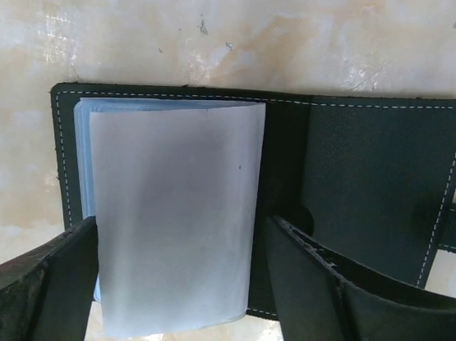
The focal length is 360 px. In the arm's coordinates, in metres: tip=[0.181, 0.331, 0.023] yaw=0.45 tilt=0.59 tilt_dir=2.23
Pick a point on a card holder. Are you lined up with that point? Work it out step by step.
Card holder: at (370, 164)
Where the gripper would land: (183, 223)
Gap right in the picture ≈ 0.071 m
Gap up in the picture ≈ 0.029 m
Picture right, in the arm's axes = (cos(yaw), sin(yaw)) = (cos(0.45), sin(0.45)) = (0.900, 0.435)
Picture up, in the arm's axes = (-sin(yaw), cos(yaw)) = (-0.435, 0.900)
Move = gap right * picture right + gap up * picture up = 0.071 * (0.900, 0.435) + 0.029 * (-0.435, 0.900) = (0.051, 0.057) m
Goal = tip + move = (0.181, 0.331) + (0.051, 0.057) = (0.232, 0.388) m
Length of the move = sqrt(0.051^2 + 0.057^2) = 0.076 m
Lined up (within 0.02 m)? 0.076 >= 0.02, so no
